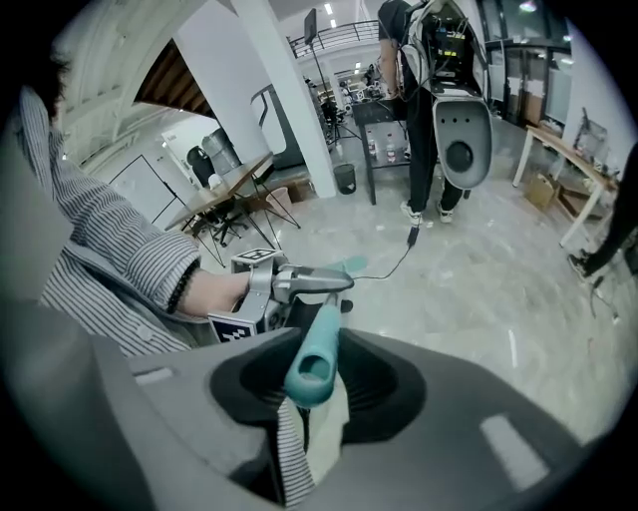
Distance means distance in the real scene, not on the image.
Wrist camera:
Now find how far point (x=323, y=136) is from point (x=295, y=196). Approximately 2.5 feet.
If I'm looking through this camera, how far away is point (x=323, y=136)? Approximately 4.3 feet.
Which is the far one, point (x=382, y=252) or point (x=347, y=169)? Point (x=347, y=169).
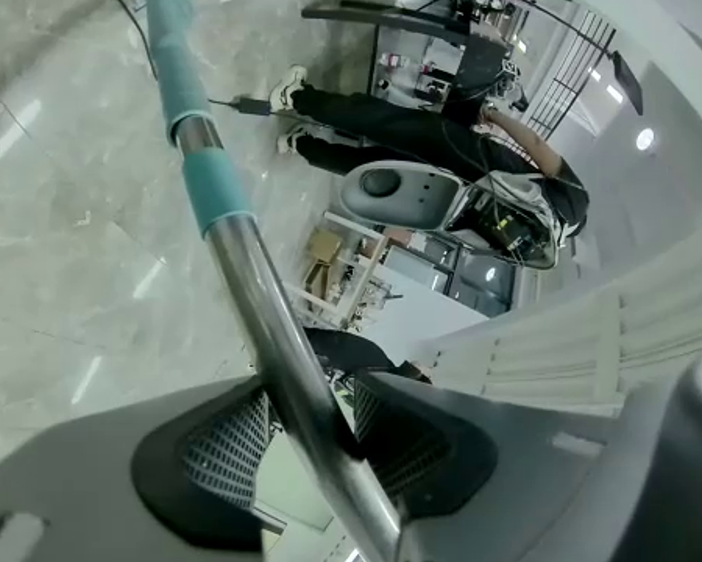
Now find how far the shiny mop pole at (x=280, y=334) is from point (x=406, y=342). Approximately 16.3 feet.
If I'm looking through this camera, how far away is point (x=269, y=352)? Approximately 0.3 feet.
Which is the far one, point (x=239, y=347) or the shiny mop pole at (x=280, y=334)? Point (x=239, y=347).
